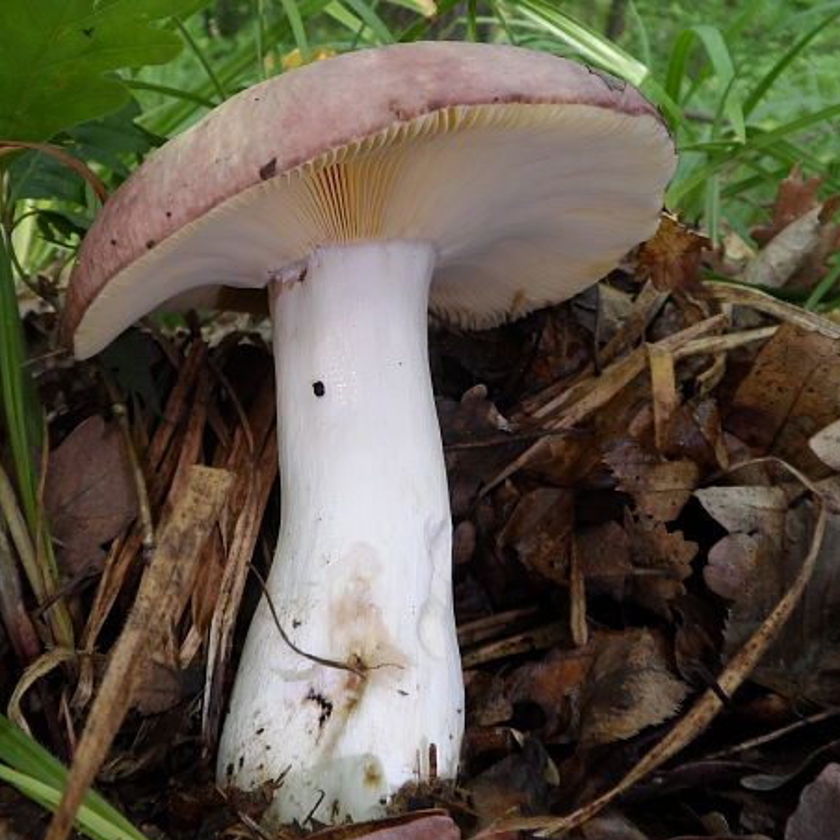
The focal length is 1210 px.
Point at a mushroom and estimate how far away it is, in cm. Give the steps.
Position in the image: (355, 355)
Opposite edges: (294, 818), (422, 43)
Size in the image = sqrt((422 - 294)^2 + (818 - 43)^2) = 785 px
Actual size: about 13.1 cm
Depth = focal length * actual size / size in the image = 1210 * 13.1 / 785 = 20.2 cm
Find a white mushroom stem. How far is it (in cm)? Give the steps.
Position in the image: (352, 549)
Opposite edges: (335, 822), (368, 242)
Size in the image = sqrt((368 - 335)^2 + (822 - 242)^2) = 581 px
Actual size: about 9.8 cm
Depth = focal length * actual size / size in the image = 1210 * 9.8 / 581 = 20.4 cm
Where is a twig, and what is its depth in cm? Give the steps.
Position in the image: (303, 653)
Opposite edges: (249, 571), (363, 677)
Size in the image = sqrt((363 - 249)^2 + (677 - 571)^2) = 156 px
Actual size: about 2.5 cm
Depth = focal length * actual size / size in the image = 1210 * 2.5 / 156 = 19.4 cm
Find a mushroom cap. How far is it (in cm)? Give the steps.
Position in the image: (387, 177)
Opposite edges: (86, 238), (671, 144)
Size in the image = sqrt((671 - 86)^2 + (238 - 144)^2) = 593 px
Actual size: about 9.6 cm
Depth = focal length * actual size / size in the image = 1210 * 9.6 / 593 = 19.6 cm
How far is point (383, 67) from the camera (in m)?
0.175
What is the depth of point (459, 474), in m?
0.235
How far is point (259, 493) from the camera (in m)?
0.233
